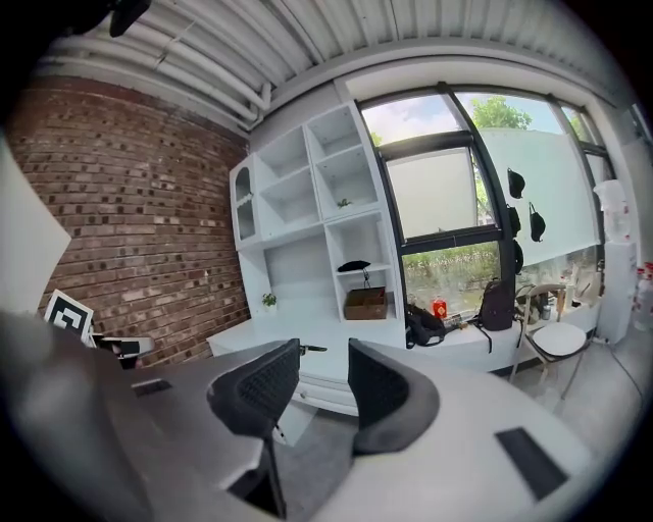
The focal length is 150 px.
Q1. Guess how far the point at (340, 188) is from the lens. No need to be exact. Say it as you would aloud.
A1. Nine hundred ten millimetres.

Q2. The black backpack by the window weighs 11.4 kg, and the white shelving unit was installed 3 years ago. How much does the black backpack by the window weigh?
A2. 11.4 kg

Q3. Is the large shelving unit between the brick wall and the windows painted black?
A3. No, the shelving unit is white.

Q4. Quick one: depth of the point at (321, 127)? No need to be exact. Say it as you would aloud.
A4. Seven hundred forty-six millimetres.

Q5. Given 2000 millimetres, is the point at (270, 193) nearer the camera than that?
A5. Yes.

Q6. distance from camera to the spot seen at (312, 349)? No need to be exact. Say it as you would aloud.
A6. Five hundred twenty millimetres.

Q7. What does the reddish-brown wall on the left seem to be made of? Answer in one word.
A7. Brick

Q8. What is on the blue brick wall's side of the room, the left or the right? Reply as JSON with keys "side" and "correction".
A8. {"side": "left", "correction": "The brick wall is reddish-brown, not blue."}

